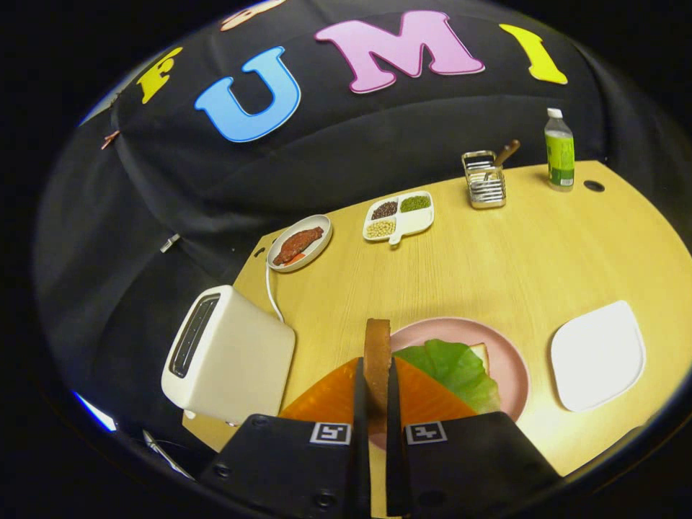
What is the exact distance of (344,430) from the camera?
0.063 meters

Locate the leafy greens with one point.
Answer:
(457,367)

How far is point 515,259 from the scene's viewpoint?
289mm

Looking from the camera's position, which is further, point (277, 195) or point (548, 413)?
point (277, 195)

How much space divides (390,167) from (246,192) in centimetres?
47.6

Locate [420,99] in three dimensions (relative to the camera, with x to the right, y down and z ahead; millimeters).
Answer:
(156, -444, 417)

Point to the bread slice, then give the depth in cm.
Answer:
(377,354), 13.3 cm

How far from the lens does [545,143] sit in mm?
396

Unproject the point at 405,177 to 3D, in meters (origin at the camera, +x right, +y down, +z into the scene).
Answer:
(0.157, -0.261, 0.603)

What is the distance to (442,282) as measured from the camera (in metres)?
0.330

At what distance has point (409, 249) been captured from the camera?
42.0 centimetres

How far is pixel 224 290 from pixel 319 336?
172mm

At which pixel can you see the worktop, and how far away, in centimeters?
[489,266], 30.8 centimeters

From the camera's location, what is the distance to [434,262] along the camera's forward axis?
37.0 cm

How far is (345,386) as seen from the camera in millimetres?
107

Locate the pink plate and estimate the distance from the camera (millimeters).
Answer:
(514, 364), 180 millimeters

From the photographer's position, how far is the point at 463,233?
384mm

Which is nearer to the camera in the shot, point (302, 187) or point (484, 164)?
point (484, 164)

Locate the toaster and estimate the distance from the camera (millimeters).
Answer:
(225,357), 241 millimeters

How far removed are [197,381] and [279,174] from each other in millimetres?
643

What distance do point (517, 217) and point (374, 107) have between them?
0.436m

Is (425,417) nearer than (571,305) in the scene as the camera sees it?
Yes
